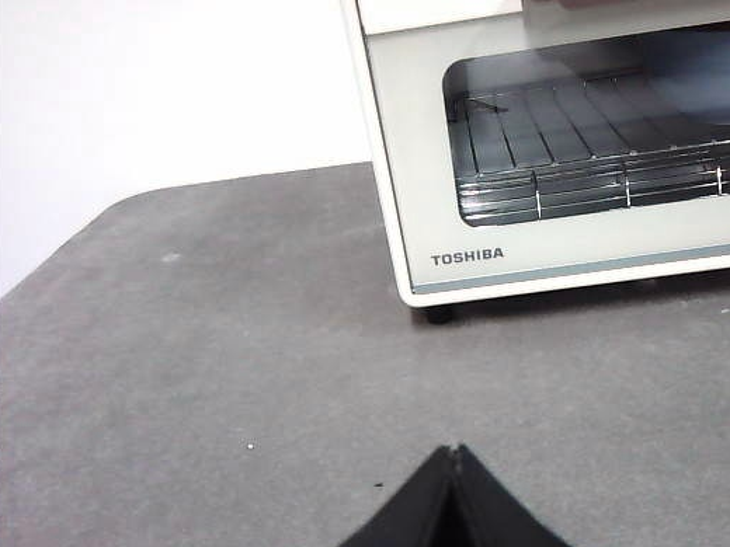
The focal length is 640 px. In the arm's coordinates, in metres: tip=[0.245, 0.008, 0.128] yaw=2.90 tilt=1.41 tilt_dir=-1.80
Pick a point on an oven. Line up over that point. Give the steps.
Oven: pixel (624, 169)
Where the gripper would land: below the image
Gap right in the image ≈ 0.091 m
Gap up in the image ≈ 0.248 m
Image right, in the arm's axes = (cos(yaw), sin(yaw)) = (cos(2.90), sin(2.90)) = (-0.971, 0.239)
Image up, in the arm's axes = (-sin(yaw), cos(yaw)) = (-0.239, -0.971)
Move = gap right × image right + gap up × image up = 0.091 × (-0.971, 0.239) + 0.248 × (-0.239, -0.971) = (-0.148, -0.219) m
New position = tip + move = (0.245, 0.008) + (-0.148, -0.219) = (0.097, -0.211) m
Length of the move = √((-0.148)² + (-0.219)²) = 0.264 m
Lined up before moving (within 0.02 m)? 0.264 ≥ 0.02, so no
